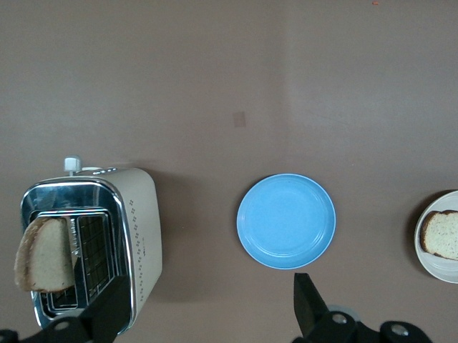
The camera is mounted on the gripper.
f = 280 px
what is distance of the blue plate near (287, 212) to the camera
a: 56.9cm
b: 26.7cm
c: 12.5cm
d: 121.1cm
Answer: a
Is the blue plate on the gripper's right or left side?
a: left
b: right
Answer: b
